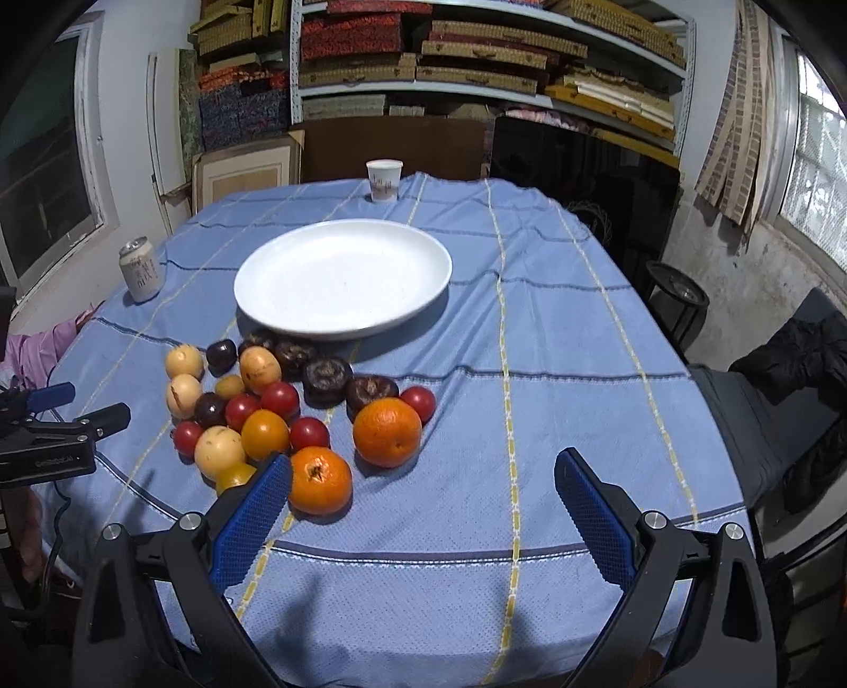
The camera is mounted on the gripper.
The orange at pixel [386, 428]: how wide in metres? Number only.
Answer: 0.046
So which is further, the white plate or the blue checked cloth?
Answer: white plate
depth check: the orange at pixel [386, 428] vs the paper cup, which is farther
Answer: paper cup
